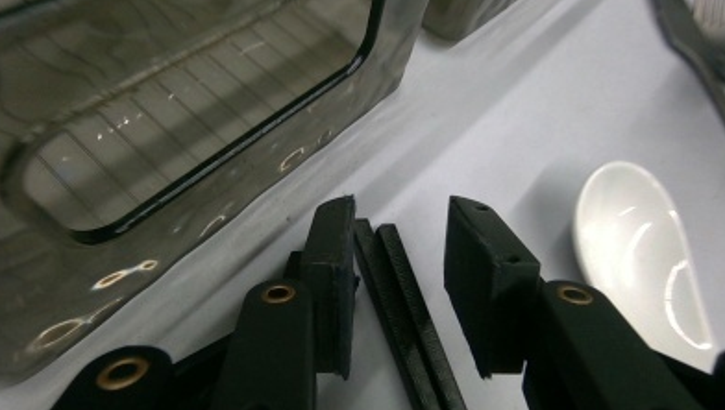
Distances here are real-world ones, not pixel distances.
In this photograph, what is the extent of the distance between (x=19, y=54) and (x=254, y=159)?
60mm

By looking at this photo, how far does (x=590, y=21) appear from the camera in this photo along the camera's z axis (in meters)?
0.200

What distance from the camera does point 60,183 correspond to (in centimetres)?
11.3

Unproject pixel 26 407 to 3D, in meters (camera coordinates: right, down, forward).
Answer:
(-0.075, 0.045, 0.089)

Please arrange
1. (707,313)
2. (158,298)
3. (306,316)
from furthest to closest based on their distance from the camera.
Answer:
(707,313)
(158,298)
(306,316)

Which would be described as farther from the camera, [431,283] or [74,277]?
[431,283]

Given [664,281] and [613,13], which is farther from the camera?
[613,13]

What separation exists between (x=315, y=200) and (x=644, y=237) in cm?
10.5

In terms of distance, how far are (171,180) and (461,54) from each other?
0.411 ft

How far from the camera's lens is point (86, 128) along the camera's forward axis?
0.122m

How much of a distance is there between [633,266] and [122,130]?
0.163 m

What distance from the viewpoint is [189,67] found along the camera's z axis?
13.9 cm

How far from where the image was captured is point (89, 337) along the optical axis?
9.8cm

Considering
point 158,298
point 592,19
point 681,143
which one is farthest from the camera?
point 592,19

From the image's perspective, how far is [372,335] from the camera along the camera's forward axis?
0.361 ft

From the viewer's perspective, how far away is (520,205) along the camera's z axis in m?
0.139

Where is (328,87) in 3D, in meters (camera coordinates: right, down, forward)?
(-0.009, -0.032, 0.108)

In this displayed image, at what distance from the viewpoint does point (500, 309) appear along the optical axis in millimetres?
71

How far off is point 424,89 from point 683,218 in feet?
0.362

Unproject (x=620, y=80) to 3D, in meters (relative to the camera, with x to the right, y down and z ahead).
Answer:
(0.119, -0.057, 0.182)

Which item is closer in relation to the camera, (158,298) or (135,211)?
(135,211)

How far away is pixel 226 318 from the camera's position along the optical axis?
10.5 cm

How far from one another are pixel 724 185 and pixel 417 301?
146 mm
